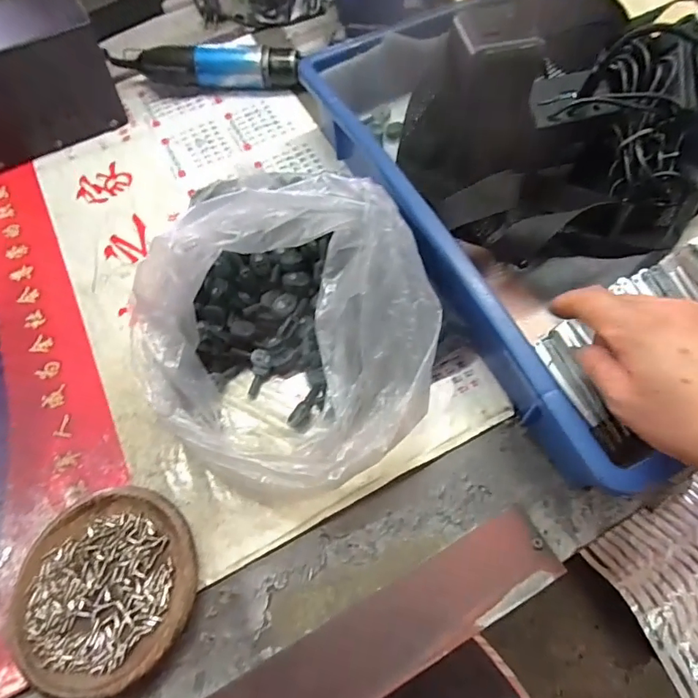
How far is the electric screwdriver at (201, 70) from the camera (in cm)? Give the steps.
Edge pixels: (110, 63), (298, 70)
True size across the line of sight ≈ 20.2 cm
Size in pixels = √((298 - 110)² + (70 - 63)²) = 188 px
Focal length ≈ 480 px
Distance from the camera = focal length · true size / size in pixels = 480 · 20.2 / 188 = 51.6 cm
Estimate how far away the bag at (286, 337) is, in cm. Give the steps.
Edge pixels: (286, 173), (286, 499)
True size across the line of sight ≈ 22.1 cm
Size in pixels = 499 - 173 = 326 px
Distance from the camera = focal length · true size / size in pixels = 480 · 22.1 / 326 = 32.5 cm
